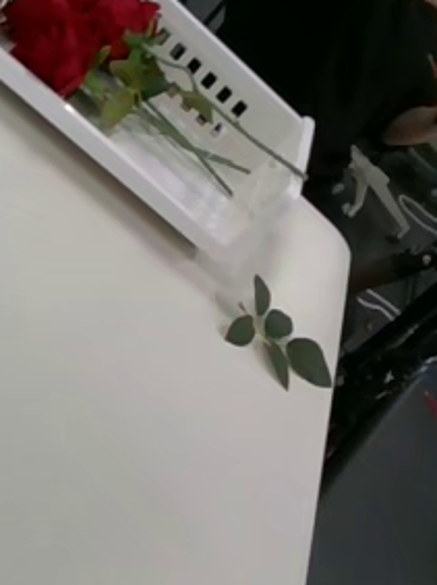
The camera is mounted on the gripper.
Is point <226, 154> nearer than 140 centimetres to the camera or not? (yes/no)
Yes.
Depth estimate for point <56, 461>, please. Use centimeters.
54 centimetres.
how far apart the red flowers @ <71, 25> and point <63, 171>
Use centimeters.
16 centimetres.
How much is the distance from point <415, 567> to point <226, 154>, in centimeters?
158 centimetres.
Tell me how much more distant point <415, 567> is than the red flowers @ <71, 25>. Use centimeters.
137 centimetres.
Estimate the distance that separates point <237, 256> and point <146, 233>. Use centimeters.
13 centimetres.
